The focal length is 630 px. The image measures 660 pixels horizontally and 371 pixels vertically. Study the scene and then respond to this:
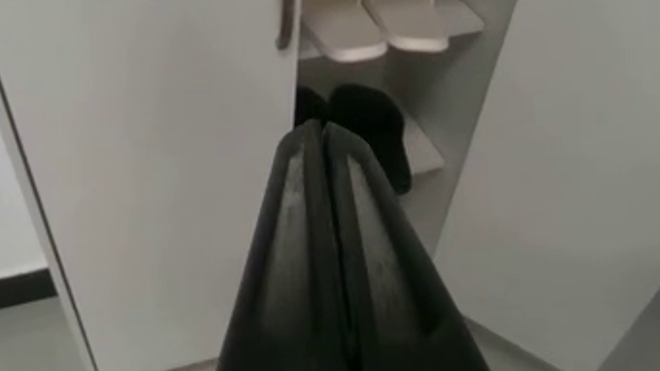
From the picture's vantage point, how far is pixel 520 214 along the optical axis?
27.76 inches

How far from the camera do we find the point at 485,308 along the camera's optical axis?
0.82m

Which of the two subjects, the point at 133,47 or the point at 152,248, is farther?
the point at 152,248

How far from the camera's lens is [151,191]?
0.54 metres

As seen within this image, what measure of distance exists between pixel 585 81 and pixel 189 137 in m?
0.35

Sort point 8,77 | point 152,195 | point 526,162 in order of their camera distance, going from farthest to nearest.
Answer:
point 526,162
point 152,195
point 8,77

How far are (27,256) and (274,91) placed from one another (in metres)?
0.57

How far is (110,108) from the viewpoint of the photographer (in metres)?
0.46

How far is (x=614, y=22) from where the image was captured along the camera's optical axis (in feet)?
1.77

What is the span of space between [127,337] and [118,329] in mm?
21

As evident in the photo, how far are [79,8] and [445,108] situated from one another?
0.47 meters

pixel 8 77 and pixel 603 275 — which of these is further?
pixel 603 275

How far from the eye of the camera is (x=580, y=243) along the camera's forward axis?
0.68 meters

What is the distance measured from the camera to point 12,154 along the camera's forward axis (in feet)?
1.47

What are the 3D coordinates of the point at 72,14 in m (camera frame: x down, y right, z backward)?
(-0.113, -0.170, -0.399)

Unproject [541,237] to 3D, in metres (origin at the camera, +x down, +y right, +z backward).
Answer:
(0.056, 0.227, -0.708)

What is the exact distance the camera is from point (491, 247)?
756 mm

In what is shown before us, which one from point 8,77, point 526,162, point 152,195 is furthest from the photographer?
point 526,162

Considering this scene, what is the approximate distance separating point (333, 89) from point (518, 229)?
0.31 m

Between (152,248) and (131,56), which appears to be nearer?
(131,56)

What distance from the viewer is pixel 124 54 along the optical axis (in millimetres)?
437

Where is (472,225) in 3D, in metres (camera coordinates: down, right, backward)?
(0.047, 0.163, -0.754)

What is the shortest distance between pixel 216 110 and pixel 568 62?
317 millimetres
